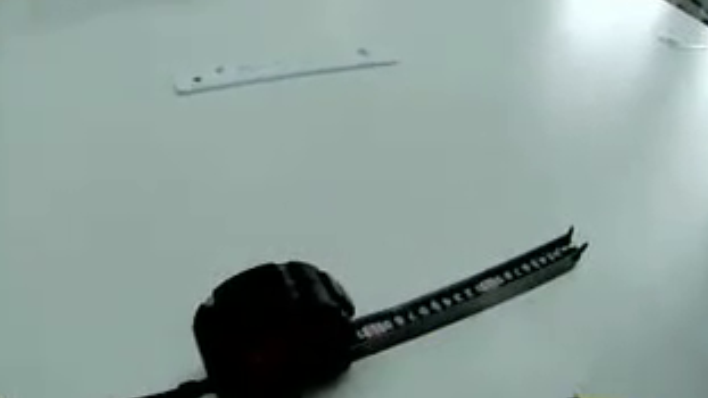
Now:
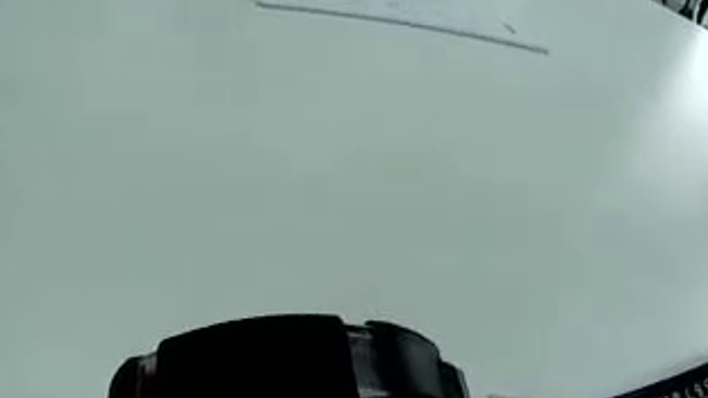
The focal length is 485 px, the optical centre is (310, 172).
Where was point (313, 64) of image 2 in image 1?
[232, 131]
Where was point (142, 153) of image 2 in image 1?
[151, 221]
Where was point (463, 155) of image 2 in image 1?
[343, 165]
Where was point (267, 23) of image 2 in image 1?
[189, 107]
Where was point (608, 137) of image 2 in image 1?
[451, 117]
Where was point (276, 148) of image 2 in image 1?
[228, 195]
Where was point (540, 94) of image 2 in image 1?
[395, 101]
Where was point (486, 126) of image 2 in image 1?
[356, 140]
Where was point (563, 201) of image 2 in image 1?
[416, 175]
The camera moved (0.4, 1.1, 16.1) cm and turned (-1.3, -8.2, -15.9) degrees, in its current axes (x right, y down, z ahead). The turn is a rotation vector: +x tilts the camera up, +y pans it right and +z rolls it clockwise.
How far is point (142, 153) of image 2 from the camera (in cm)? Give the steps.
Match in image 1: (151, 221)
Lens distortion: too large to triangulate
Estimated depth ≈ 22.9 cm
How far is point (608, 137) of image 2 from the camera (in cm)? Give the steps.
Match in image 1: (451, 117)
Lens distortion: too large to triangulate
Estimated depth ≈ 33.4 cm
